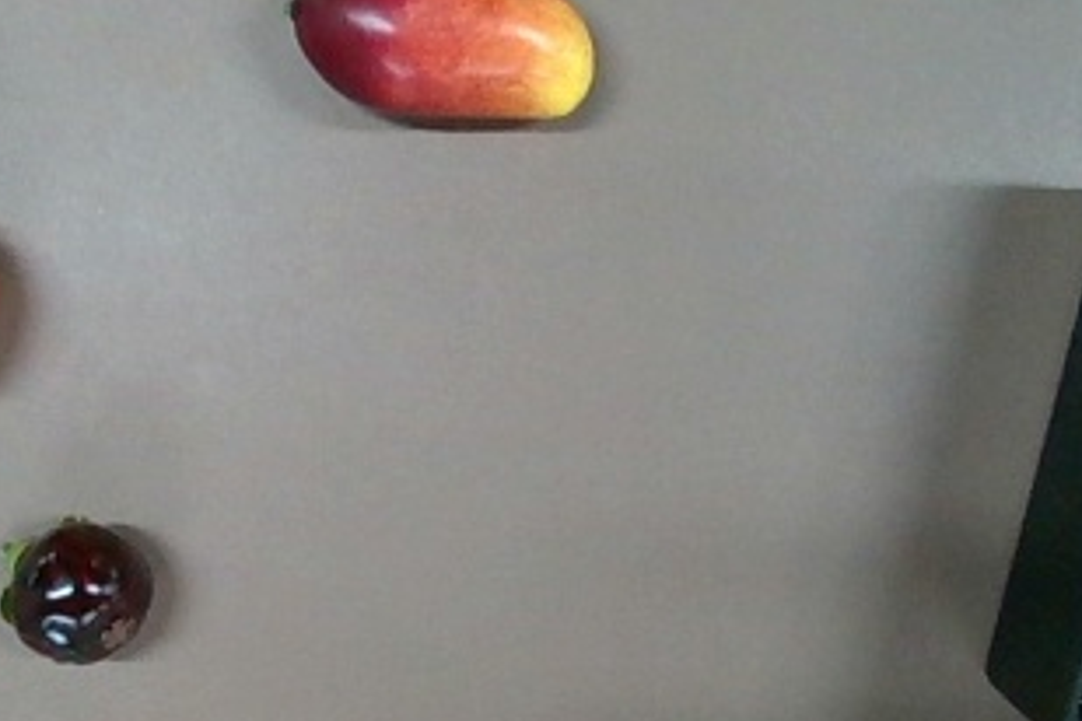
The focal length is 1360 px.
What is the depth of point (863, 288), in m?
0.58
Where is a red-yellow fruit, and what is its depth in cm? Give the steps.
Pixel: (418, 33)
Edges: (299, 35), (590, 35)
Span in the image = 590 - 299 = 291 px
Actual span ~ 11.5 cm
Depth = focal length * actual span / span in the image = 1360 * 11.5 / 291 = 53.7 cm
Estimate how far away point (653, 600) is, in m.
0.60
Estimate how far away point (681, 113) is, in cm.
57.5
